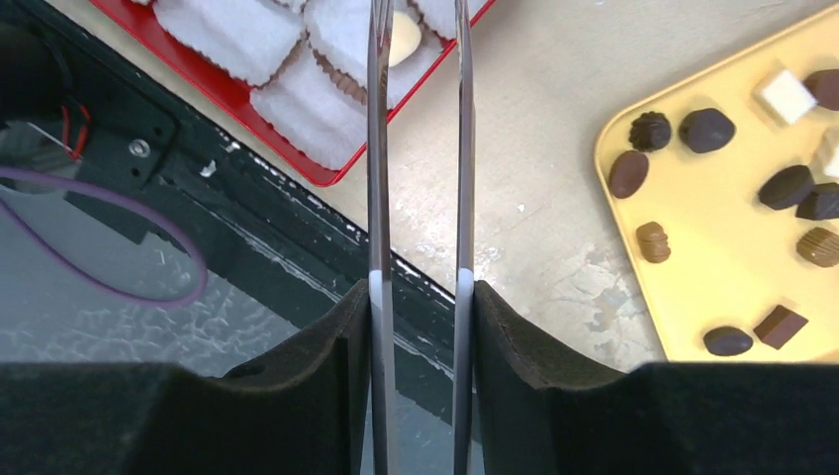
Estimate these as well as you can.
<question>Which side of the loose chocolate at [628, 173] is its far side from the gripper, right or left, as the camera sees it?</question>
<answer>right</answer>
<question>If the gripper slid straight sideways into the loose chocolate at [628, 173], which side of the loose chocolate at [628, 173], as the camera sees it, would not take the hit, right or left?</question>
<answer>right</answer>
